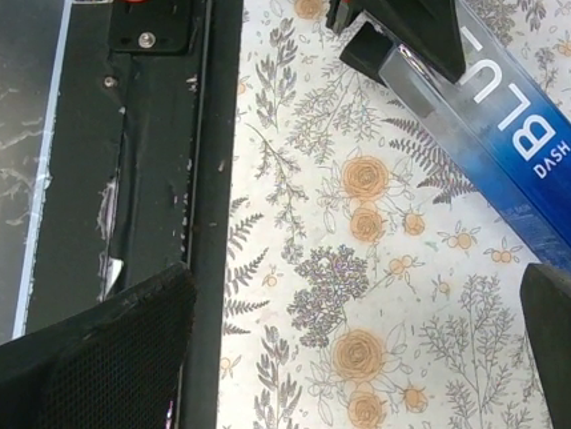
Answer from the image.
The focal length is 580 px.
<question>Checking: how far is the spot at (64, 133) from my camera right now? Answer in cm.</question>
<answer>About 52.2 cm.</answer>
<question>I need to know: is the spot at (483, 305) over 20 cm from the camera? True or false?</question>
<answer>True.</answer>
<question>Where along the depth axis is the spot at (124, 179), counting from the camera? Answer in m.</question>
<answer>About 0.508 m.</answer>
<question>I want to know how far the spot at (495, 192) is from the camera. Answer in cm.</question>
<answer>About 37.7 cm.</answer>
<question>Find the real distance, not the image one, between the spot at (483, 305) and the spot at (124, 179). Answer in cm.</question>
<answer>About 31.8 cm.</answer>
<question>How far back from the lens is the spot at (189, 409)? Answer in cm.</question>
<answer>About 45.8 cm.</answer>
